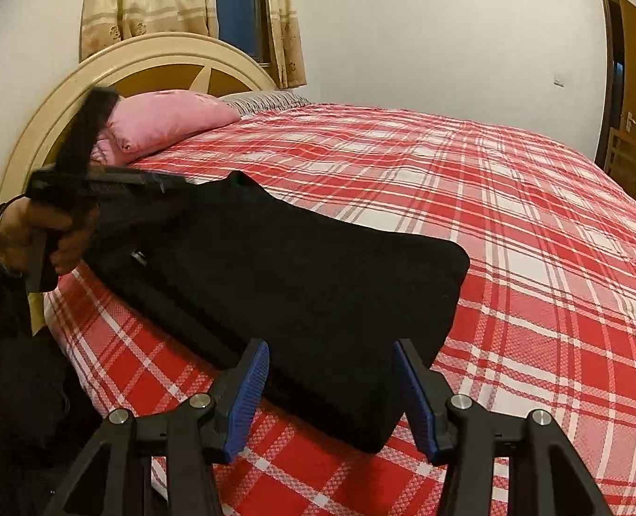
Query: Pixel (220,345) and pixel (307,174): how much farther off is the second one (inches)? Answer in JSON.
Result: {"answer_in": 11}
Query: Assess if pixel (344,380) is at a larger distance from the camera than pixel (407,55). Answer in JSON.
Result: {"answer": false}
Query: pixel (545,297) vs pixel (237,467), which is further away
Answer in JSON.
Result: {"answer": "pixel (545,297)"}
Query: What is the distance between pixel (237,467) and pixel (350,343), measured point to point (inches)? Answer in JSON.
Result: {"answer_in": 4}
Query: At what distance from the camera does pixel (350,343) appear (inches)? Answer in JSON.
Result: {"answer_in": 6}
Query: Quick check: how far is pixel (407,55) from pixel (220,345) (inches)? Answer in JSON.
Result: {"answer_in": 92}
